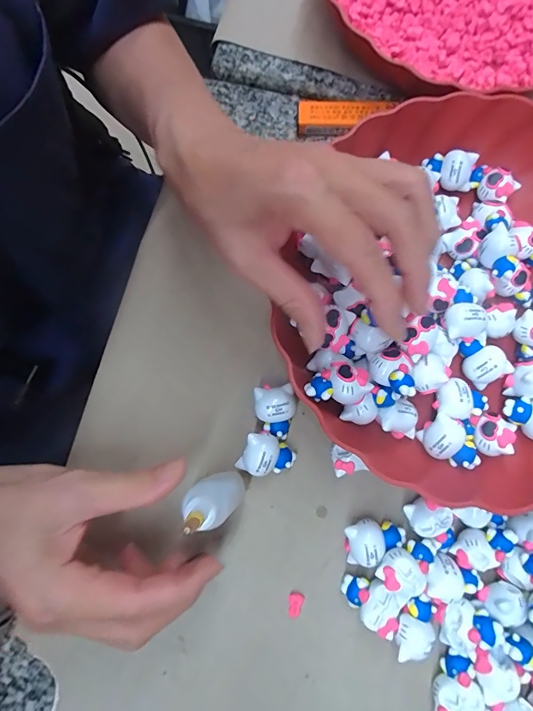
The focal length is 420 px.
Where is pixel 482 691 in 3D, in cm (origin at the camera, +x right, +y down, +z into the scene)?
(11.8, 18.1, 23.0)

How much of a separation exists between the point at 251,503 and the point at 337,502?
55 millimetres

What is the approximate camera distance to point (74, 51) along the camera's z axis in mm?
248

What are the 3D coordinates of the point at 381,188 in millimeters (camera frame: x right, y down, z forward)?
(50, -72, 173)

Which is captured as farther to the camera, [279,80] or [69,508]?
[279,80]

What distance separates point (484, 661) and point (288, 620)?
110 millimetres

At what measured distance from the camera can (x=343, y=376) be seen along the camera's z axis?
0.741 feet

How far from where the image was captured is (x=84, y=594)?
19.8 cm

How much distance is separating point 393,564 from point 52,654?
0.204m

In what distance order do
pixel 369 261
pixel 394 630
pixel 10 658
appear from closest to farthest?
pixel 369 261 < pixel 394 630 < pixel 10 658

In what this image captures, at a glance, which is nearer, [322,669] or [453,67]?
[322,669]

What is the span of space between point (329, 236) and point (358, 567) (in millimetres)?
198

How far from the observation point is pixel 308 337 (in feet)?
0.678

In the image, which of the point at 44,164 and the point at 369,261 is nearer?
the point at 369,261

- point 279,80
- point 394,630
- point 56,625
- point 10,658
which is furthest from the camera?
point 279,80

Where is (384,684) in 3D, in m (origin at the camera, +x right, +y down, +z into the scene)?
(0.069, 0.189, 0.250)

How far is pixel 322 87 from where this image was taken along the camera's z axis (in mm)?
316

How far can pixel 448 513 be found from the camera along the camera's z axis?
0.245 metres

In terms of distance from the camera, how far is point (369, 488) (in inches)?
10.45

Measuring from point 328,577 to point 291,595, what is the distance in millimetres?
24

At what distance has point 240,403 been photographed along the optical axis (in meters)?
0.298

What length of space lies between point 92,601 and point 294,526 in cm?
11.7

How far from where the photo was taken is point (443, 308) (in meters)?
0.242
